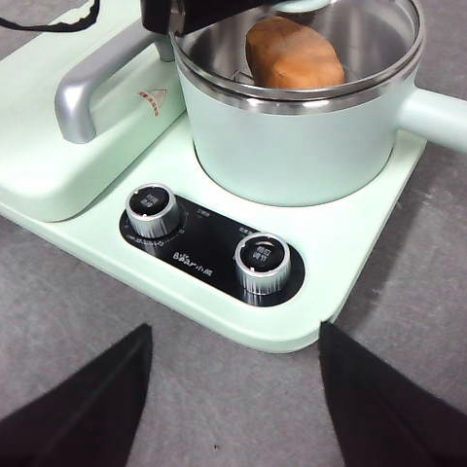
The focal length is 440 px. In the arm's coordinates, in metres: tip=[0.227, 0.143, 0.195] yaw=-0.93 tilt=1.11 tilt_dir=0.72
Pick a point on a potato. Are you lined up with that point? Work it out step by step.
Potato: pixel (295, 54)
Going straight down, the gripper lands: below the picture
Error right in the picture ≈ 0.034 m
Error up in the picture ≈ 0.204 m
Picture right, in the arm's axes = (cos(yaw), sin(yaw)) = (cos(-0.93), sin(-0.93)) = (0.598, -0.802)
Picture up, in the arm's axes = (-sin(yaw), cos(yaw)) = (0.802, 0.598)
Move = error right × picture right + error up × picture up = 0.034 × (0.598, -0.802) + 0.204 × (0.802, 0.598) = (0.184, 0.095) m
New position = tip + move = (0.227, 0.143) + (0.184, 0.095) = (0.411, 0.238) m
Distance to move = √(0.184² + 0.095²) = 0.207 m
Lined up (within 0.02 m)? 0.207 ≥ 0.02, so no
